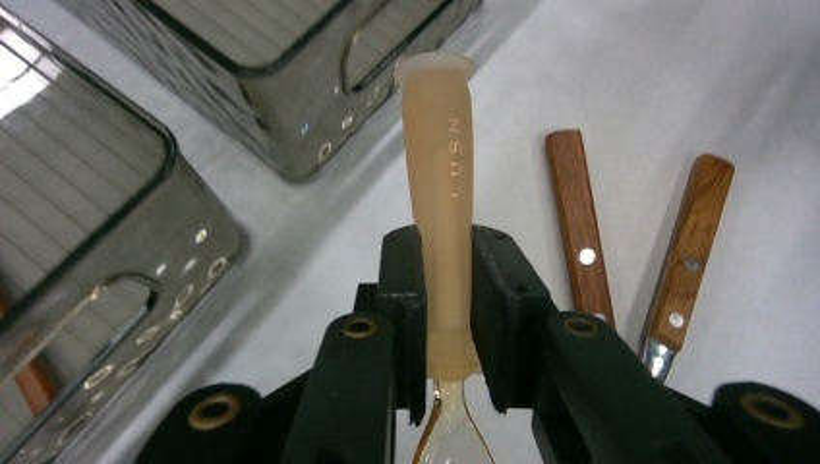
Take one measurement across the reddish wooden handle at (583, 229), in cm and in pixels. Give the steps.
True size ≈ 1.4 cm
Edges: (563, 233), (595, 227)
Size in the image = √((595 - 563)² + (233 - 227)²) = 33 px
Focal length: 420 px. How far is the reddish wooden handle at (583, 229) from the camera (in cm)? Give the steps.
Distance = focal length · true size / size in the image = 420 · 1.4 / 33 = 17.8 cm
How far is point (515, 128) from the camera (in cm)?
20.6
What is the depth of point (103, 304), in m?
0.162
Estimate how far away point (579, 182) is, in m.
0.186
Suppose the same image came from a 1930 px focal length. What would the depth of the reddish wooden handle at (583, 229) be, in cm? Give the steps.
Distance = focal length · true size / size in the image = 1930 · 1.4 / 33 = 81.9 cm
